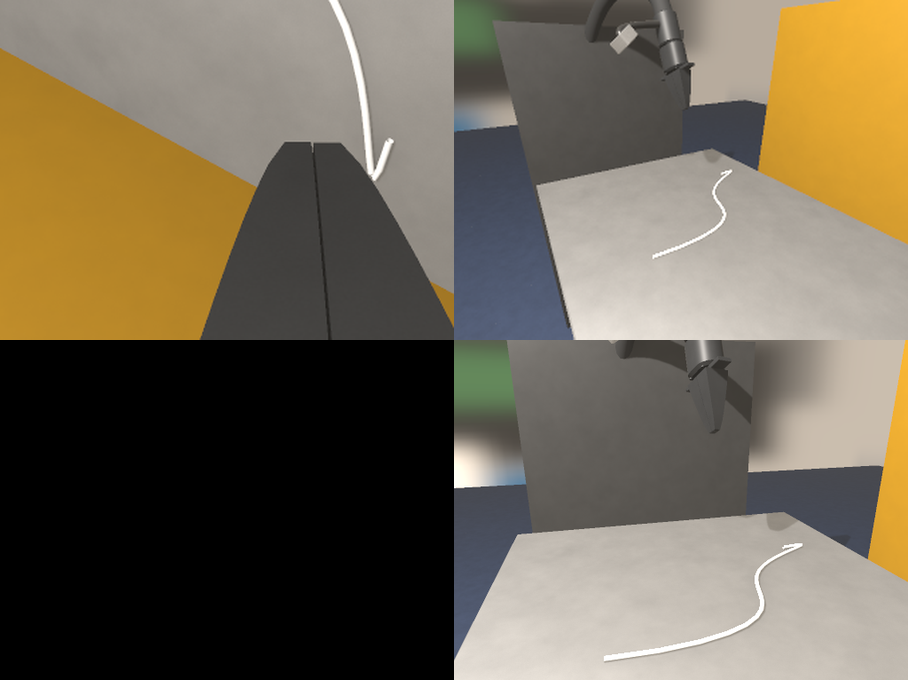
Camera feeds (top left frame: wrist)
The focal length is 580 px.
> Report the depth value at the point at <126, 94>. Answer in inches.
19.7 in
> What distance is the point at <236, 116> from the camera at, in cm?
45.4 cm
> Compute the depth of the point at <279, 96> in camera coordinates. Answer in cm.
42.1 cm
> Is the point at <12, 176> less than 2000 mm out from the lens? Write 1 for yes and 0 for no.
1
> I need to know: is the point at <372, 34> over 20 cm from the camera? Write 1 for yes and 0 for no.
1
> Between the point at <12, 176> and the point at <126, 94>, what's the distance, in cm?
35.3 cm
